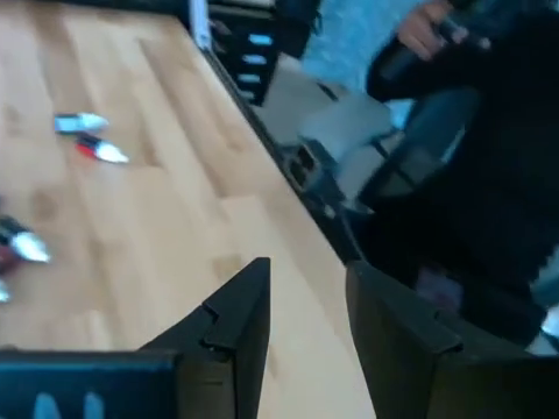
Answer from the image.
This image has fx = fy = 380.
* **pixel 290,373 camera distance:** 11.7 in
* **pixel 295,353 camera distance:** 12.2 in
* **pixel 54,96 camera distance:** 16.9 in
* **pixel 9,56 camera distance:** 17.8 in
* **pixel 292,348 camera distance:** 12.3 in
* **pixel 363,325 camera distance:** 3.6 in
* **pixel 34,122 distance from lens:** 15.4 in
